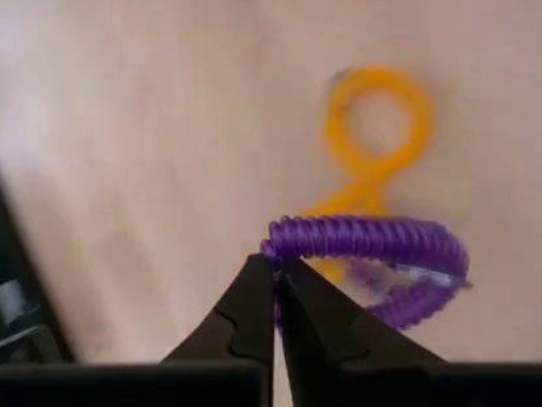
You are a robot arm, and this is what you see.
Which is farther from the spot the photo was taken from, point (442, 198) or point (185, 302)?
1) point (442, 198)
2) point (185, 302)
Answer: 2
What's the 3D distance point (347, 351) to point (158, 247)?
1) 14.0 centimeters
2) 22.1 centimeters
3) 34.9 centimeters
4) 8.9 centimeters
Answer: 2
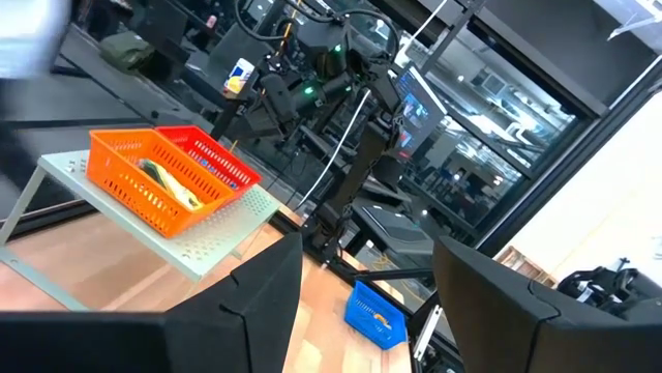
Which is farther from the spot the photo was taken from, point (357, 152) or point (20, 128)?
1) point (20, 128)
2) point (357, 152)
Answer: 1
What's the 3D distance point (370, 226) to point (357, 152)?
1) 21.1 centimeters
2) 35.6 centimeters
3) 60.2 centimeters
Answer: 3
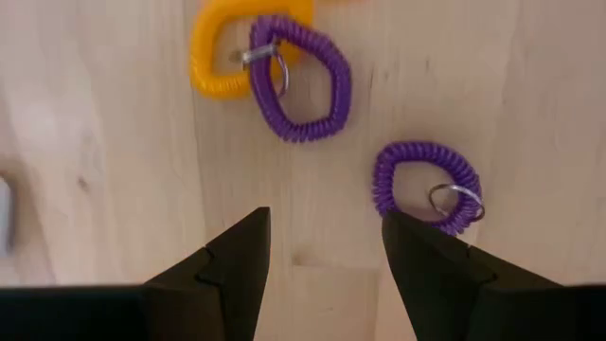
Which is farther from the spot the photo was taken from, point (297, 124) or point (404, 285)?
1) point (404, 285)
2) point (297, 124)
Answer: 2
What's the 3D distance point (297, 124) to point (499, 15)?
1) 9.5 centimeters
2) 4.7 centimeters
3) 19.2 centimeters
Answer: 1
